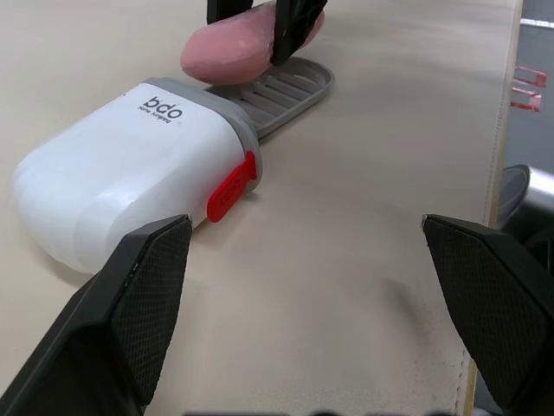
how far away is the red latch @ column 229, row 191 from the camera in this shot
134 millimetres
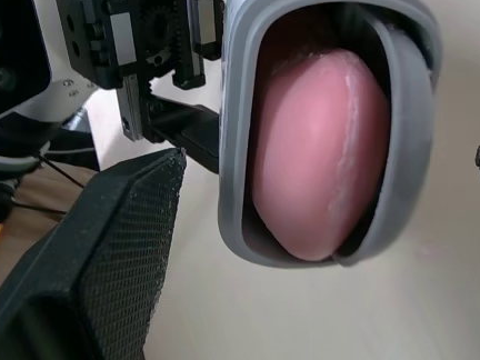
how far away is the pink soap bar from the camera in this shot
75 millimetres
